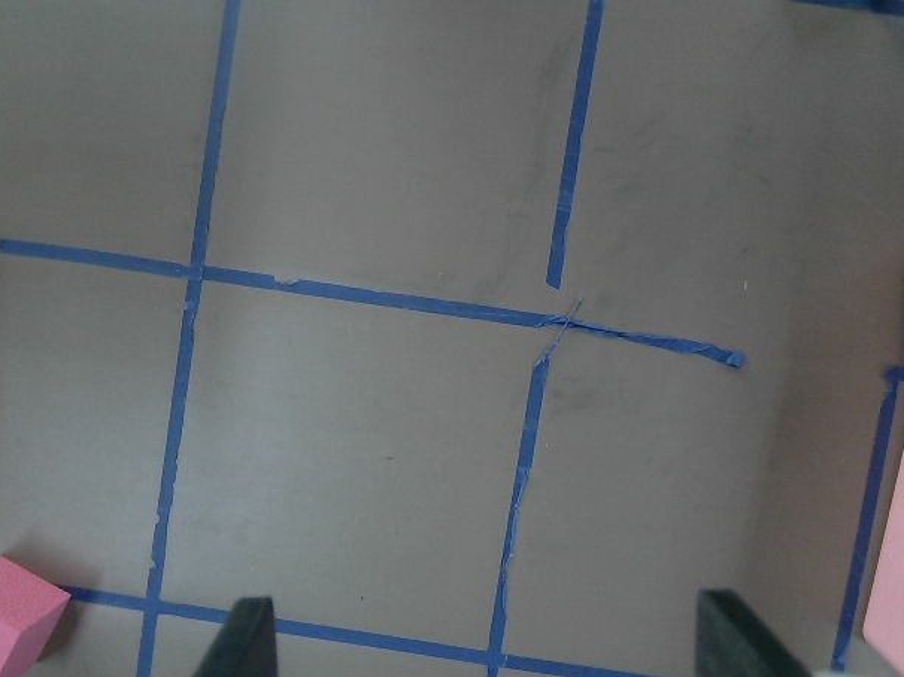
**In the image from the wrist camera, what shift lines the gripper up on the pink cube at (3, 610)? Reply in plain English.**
Slide 28.6 cm to the left and 13.0 cm down.

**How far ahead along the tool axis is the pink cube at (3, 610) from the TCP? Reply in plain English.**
About 26.4 cm, forward only.

